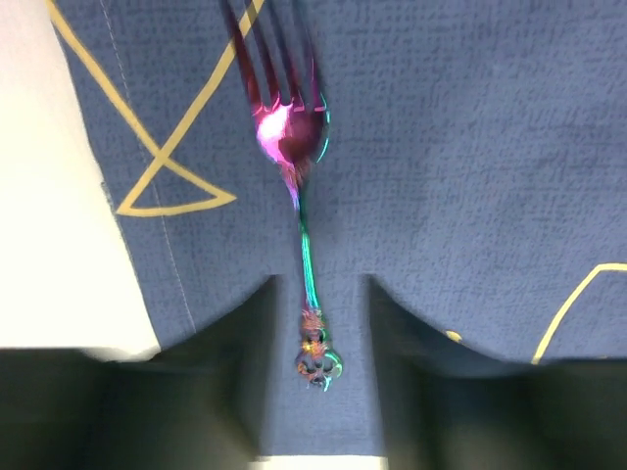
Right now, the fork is 6 cm from the gripper tips.
